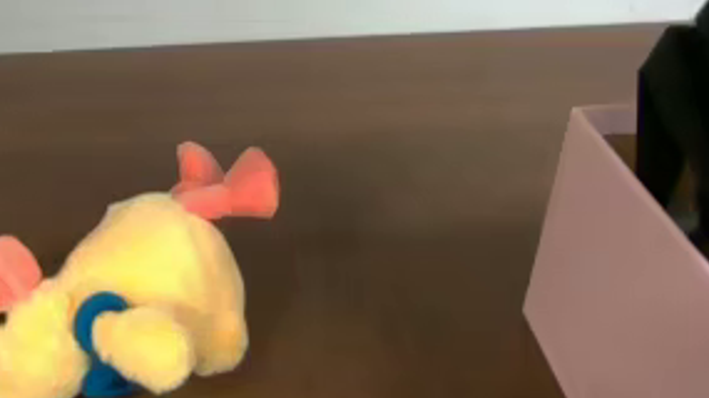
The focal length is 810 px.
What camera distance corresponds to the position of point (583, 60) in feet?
2.019

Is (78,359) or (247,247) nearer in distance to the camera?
(78,359)

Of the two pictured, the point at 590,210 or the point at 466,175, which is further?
the point at 466,175

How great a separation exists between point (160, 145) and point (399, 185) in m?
0.146

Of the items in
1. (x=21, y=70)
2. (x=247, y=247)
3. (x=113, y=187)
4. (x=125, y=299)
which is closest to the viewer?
(x=125, y=299)

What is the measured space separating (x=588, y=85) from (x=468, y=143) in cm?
12.4

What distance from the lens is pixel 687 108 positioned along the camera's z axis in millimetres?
254

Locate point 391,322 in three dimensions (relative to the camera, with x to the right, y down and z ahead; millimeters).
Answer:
(15, 55, 369)

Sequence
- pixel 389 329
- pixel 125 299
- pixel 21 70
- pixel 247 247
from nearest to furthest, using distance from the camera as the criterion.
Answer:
pixel 125 299 < pixel 389 329 < pixel 247 247 < pixel 21 70

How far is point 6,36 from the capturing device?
580mm

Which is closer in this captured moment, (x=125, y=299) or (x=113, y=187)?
(x=125, y=299)

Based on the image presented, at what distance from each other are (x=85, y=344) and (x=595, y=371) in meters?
0.188

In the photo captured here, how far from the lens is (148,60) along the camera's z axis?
584 millimetres

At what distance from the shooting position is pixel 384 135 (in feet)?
1.667

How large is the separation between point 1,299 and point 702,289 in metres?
0.236

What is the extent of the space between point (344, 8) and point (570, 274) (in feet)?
1.170

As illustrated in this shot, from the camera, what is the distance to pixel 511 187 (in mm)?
468

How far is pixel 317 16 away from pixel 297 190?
0.222m

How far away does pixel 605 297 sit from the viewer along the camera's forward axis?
1.004 ft

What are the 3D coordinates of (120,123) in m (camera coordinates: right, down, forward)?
(-0.151, -0.049, 0.505)

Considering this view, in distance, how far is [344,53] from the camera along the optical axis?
2.006 ft

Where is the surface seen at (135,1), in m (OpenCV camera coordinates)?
(-0.165, -0.149, 0.588)

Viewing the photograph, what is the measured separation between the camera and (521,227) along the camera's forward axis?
43.6 centimetres
